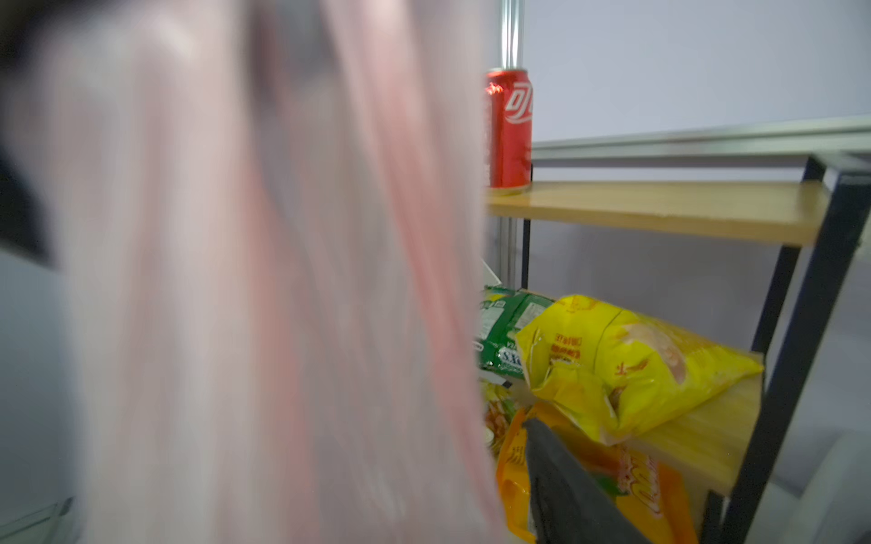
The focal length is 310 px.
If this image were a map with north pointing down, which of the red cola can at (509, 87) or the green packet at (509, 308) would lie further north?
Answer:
the green packet
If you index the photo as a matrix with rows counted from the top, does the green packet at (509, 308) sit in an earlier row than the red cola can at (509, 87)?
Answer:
no
